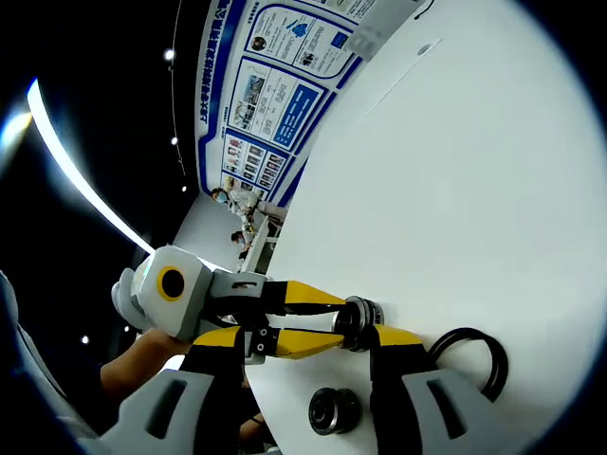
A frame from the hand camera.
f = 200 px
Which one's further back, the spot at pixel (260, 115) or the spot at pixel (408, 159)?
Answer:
The spot at pixel (260, 115)
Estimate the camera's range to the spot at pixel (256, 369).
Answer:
33.3 centimeters
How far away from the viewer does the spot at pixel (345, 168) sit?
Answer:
34.3 centimeters
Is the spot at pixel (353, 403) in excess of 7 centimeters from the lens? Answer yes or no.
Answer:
Yes
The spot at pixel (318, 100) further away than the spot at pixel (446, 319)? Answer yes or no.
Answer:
Yes
